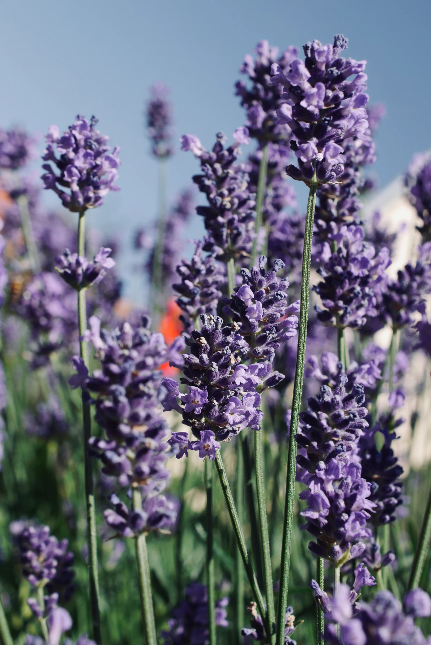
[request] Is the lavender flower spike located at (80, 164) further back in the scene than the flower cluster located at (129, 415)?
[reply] yes
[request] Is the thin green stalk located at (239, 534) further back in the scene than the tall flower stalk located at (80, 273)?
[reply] no
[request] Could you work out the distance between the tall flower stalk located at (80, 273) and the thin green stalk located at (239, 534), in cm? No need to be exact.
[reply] Roughly 10 cm.
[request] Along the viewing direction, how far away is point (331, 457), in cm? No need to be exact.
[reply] Close to 22 cm.
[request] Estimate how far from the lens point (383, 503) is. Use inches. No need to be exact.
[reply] Its depth is about 10 in.
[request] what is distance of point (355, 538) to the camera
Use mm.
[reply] Depth: 215 mm.
